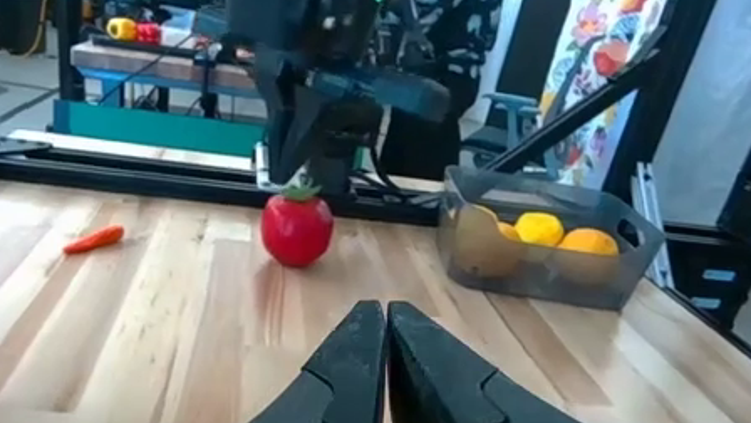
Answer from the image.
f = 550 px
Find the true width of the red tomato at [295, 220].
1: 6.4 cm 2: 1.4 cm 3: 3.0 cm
1: 6.4 cm
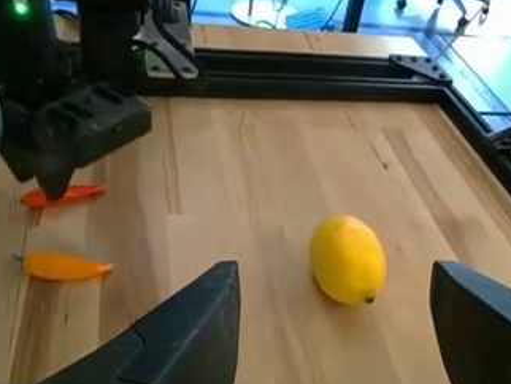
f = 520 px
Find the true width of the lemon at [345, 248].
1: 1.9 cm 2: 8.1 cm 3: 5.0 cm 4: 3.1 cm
3: 5.0 cm
